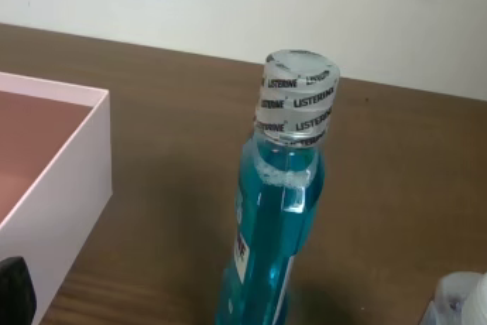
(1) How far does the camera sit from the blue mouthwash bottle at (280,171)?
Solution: 18.6 centimeters or so.
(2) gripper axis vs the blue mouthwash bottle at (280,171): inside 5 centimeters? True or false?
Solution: True.
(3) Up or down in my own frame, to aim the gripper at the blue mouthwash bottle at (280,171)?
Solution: Move the gripper down.
